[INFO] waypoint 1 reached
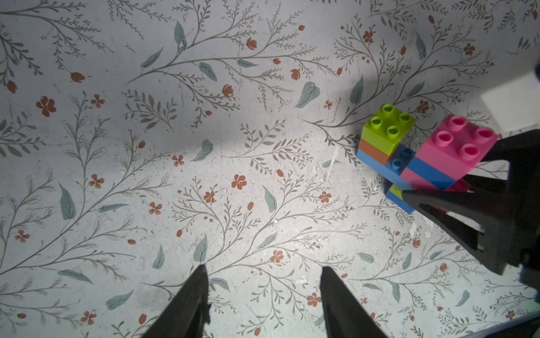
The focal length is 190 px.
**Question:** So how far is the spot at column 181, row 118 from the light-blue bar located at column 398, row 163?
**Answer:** 22.6 cm

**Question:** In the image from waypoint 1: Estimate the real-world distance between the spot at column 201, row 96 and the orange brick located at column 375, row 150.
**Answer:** 18.7 cm

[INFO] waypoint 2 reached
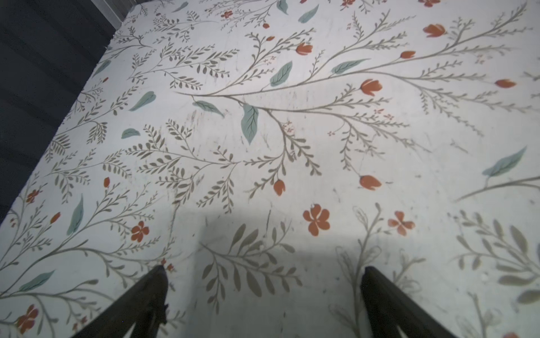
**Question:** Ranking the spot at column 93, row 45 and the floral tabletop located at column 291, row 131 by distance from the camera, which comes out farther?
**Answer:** the spot at column 93, row 45

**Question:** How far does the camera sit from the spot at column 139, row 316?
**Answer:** 7.4 cm

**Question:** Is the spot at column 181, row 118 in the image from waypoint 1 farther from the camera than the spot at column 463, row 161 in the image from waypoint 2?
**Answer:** yes

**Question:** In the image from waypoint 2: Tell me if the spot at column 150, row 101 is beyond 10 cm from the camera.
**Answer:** yes

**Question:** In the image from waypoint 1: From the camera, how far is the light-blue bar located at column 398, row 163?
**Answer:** 18.8 cm

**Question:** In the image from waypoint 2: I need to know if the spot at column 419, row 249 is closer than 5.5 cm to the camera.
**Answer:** no

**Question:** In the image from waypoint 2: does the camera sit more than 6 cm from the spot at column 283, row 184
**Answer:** yes

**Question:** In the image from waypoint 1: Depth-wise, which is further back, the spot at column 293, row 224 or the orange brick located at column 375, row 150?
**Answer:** the spot at column 293, row 224

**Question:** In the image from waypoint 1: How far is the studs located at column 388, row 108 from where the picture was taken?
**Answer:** 17.4 cm

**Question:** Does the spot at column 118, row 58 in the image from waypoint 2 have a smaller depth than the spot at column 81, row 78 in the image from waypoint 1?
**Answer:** no

